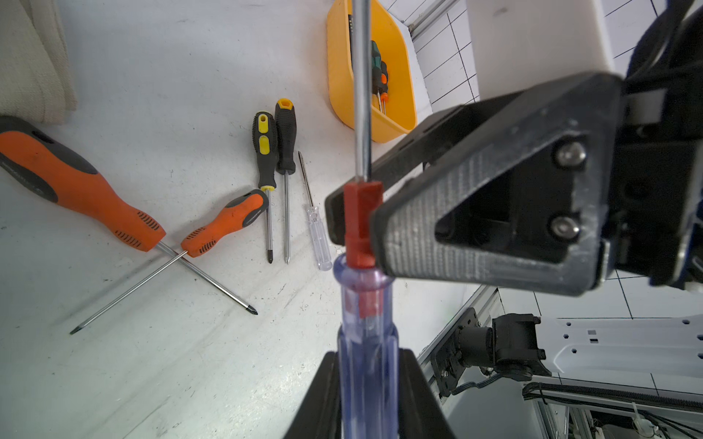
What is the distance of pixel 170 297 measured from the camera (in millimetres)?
194

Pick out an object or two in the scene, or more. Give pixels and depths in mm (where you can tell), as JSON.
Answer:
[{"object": "screwdriver", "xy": [365, 303]}, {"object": "desktop", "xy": [171, 360], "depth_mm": 186}]

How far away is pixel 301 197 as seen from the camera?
0.307 m

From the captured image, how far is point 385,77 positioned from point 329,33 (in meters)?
0.126

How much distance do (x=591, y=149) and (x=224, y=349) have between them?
0.863ft

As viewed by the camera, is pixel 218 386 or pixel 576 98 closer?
pixel 576 98

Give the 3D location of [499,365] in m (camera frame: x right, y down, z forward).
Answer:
(0.227, 0.225, 0.406)

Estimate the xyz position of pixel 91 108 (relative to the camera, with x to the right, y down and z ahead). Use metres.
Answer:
(-0.205, -0.079, 0.187)

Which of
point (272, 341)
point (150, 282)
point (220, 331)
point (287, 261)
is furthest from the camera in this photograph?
point (287, 261)

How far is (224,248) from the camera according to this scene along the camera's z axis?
23.1 centimetres

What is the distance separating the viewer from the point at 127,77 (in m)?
0.207

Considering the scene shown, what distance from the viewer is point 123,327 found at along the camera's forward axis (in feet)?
0.566

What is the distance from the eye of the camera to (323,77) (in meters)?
0.388

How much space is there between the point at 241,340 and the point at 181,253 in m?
0.089

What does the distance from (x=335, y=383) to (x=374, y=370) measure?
0.016 meters

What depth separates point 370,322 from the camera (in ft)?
0.212

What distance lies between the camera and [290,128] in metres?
0.287

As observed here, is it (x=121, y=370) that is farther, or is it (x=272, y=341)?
(x=272, y=341)
